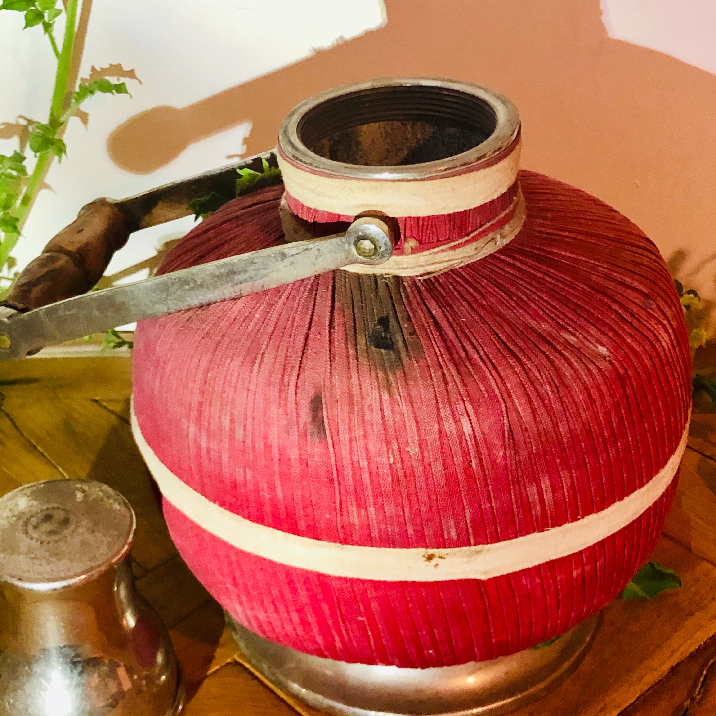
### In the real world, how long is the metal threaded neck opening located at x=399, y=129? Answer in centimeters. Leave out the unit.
12.5

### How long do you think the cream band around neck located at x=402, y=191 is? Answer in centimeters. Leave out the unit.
10.4

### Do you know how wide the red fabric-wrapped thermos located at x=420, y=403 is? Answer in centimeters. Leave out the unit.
26.1

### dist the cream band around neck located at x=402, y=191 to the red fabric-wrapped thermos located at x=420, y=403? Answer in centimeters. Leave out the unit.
9.7

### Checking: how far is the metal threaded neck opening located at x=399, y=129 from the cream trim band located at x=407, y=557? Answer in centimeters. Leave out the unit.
23.4

